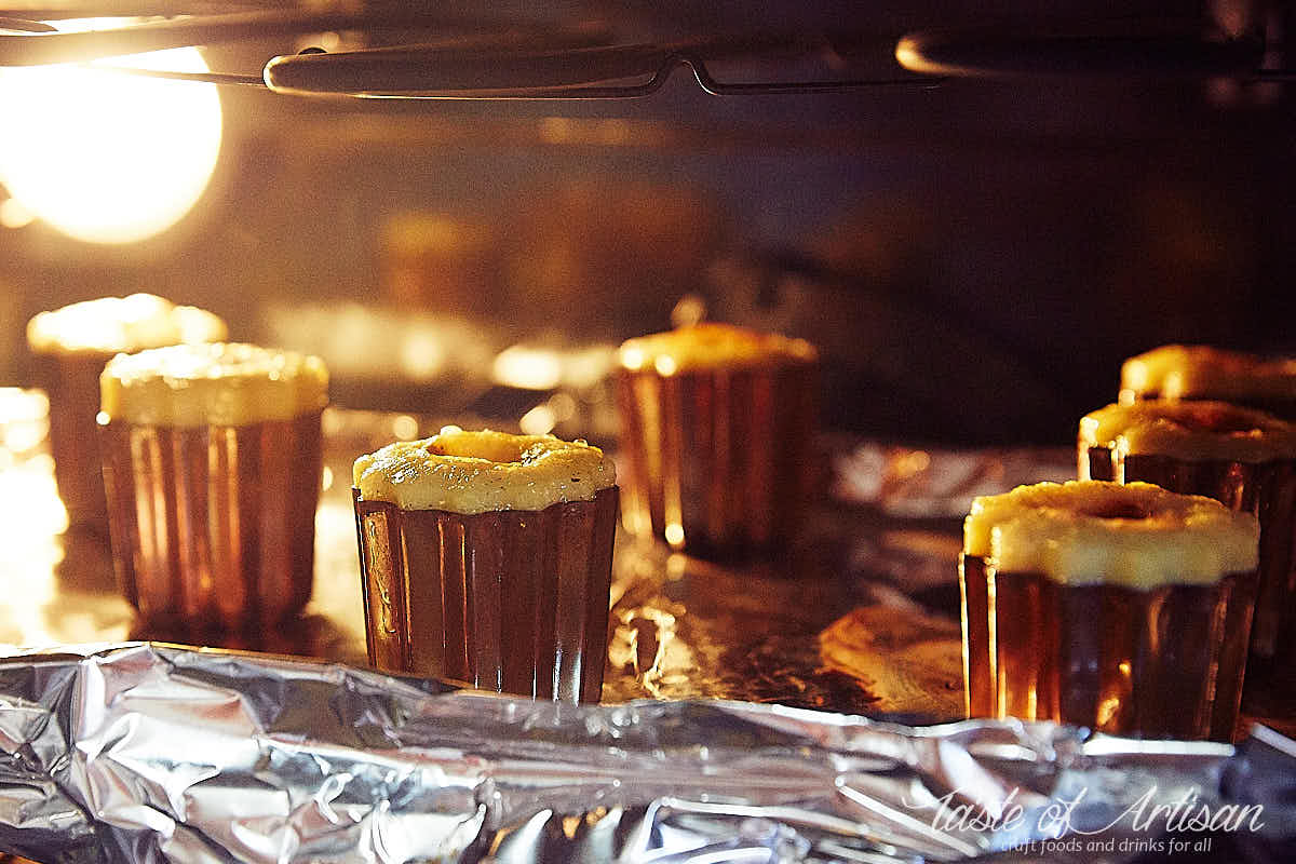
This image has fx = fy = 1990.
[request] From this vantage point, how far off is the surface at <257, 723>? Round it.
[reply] 36 centimetres
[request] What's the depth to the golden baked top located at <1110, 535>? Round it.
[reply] 36 centimetres
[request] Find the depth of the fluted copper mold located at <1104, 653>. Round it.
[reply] 37 centimetres
